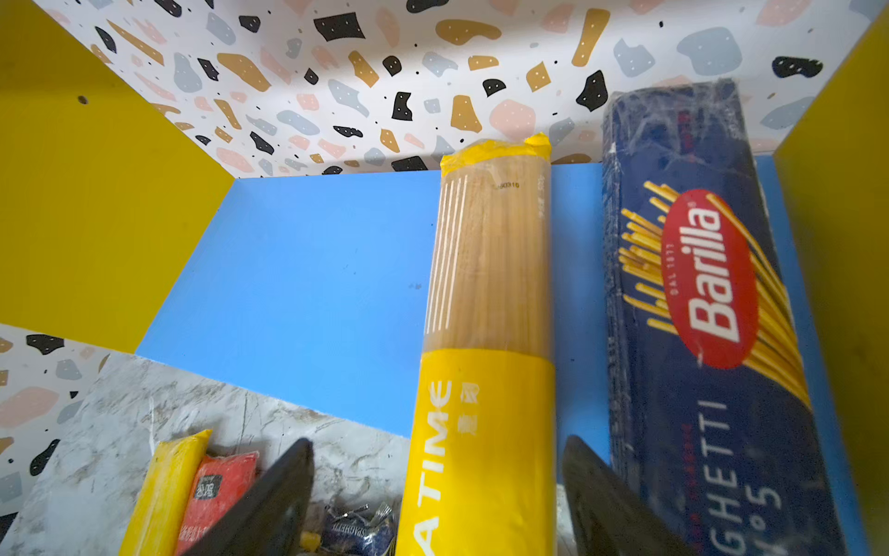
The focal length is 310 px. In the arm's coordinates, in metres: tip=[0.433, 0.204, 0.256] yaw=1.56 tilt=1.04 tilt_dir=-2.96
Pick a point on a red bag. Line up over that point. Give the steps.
Red bag: pixel (223, 479)
Spot straight below the gripper: (473, 460)
Gap right in the picture ~ -0.308 m
Gap up in the picture ~ -0.007 m
Picture right, in the arm's axes = (cos(yaw), sin(yaw)) = (cos(1.56), sin(1.56)) = (0.011, 1.000)
Picture up, in the arm's axes = (-sin(yaw), cos(yaw)) = (-1.000, 0.011)
Move = gap right * picture right + gap up * picture up = -0.308 * (0.011, 1.000) + (-0.007) * (-1.000, 0.011) = (0.004, -0.308) m
New position = tip + move = (0.433, 0.204) + (0.004, -0.308) = (0.437, -0.104) m
Distance to move = sqrt(0.004**2 + (-0.308)**2) = 0.308 m
Lined up to begin with (within 0.02 m)? 0.308 >= 0.02, so no
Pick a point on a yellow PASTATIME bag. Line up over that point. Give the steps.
Yellow PASTATIME bag: pixel (155, 522)
Spot straight below the gripper: (473, 460)
Gap right in the picture ~ -0.393 m
Gap up in the picture ~ -0.044 m
Picture right, in the arm's axes = (cos(yaw), sin(yaw)) = (cos(1.56), sin(1.56)) = (0.011, 1.000)
Picture up, in the arm's axes = (-sin(yaw), cos(yaw)) = (-1.000, 0.011)
Move = gap right * picture right + gap up * picture up = -0.393 * (0.011, 1.000) + (-0.044) * (-1.000, 0.011) = (0.040, -0.393) m
New position = tip + move = (0.433, 0.204) + (0.040, -0.393) = (0.473, -0.189) m
Distance to move = sqrt(0.040**2 + (-0.393)**2) = 0.395 m
Lined up to begin with (within 0.02 m)? 0.395 >= 0.02, so no
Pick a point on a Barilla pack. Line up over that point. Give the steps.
Barilla pack: pixel (714, 441)
Spot straight below the gripper: (473, 460)
Gap right in the picture ~ 0.091 m
Gap up in the picture ~ 0.003 m
Picture right, in the arm's axes = (cos(yaw), sin(yaw)) = (cos(1.56), sin(1.56)) = (0.011, 1.000)
Picture up, in the arm's axes = (-sin(yaw), cos(yaw)) = (-1.000, 0.011)
Move = gap right * picture right + gap up * picture up = 0.091 * (0.011, 1.000) + 0.003 * (-1.000, 0.011) = (-0.002, 0.091) m
New position = tip + move = (0.433, 0.204) + (-0.002, 0.091) = (0.431, 0.295) m
Distance to move = sqrt((-0.002)**2 + 0.091**2) = 0.091 m
Lined up to begin with (within 0.02 m)? 0.091 >= 0.02, so no
